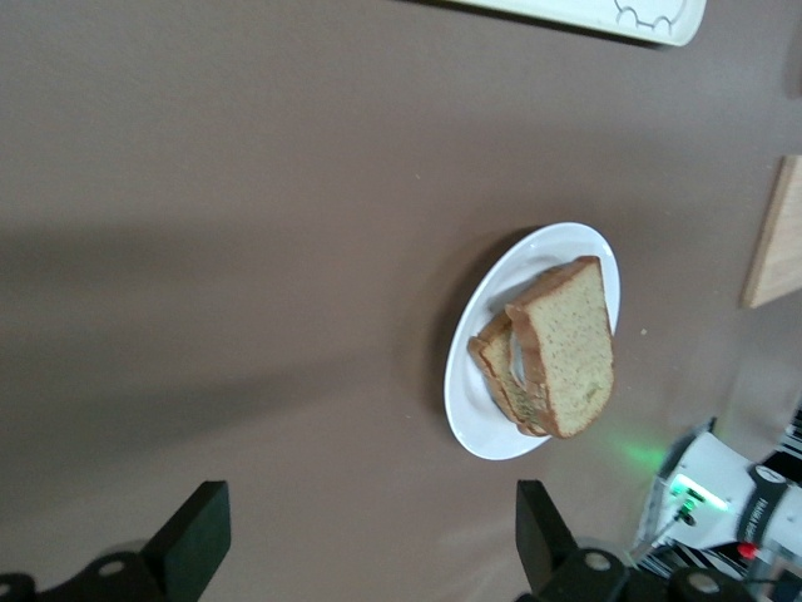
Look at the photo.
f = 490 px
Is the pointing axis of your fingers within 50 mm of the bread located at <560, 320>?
No.
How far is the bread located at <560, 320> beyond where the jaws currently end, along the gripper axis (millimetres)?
222 mm.
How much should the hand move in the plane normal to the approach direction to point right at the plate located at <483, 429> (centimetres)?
Right by 7.8 cm, down by 6.7 cm.
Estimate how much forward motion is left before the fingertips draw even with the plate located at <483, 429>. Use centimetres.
25.5 cm.
